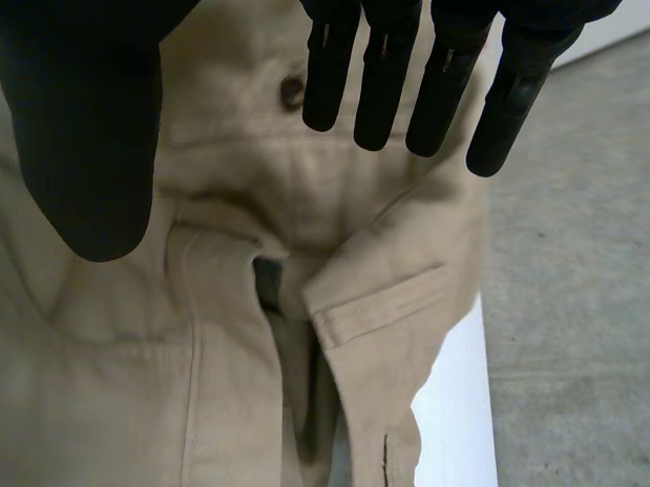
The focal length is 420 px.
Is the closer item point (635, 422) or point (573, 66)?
point (635, 422)

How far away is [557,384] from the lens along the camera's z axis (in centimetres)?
52.6

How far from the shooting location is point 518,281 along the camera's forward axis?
2.043 feet

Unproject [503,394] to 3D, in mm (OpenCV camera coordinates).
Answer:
(240, 203, 558)

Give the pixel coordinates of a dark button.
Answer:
(293, 91)

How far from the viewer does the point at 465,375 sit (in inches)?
19.95

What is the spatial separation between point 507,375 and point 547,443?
93 mm

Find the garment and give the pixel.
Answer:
[233, 357]

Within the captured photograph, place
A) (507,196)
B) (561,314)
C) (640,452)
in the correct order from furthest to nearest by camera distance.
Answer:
1. (507,196)
2. (561,314)
3. (640,452)

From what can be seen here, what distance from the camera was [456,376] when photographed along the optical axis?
1.576ft

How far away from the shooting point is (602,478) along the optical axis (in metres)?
0.46

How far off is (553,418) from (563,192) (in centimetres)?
34.0

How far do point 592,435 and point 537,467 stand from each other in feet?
0.24

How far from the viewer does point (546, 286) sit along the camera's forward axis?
1.955ft

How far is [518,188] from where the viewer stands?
701 mm

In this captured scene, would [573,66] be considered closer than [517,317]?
No

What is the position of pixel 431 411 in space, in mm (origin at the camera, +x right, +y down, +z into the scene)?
(104, 165, 407)

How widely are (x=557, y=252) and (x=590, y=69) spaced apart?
1.220 ft

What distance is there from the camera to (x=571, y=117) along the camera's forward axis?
0.71 metres
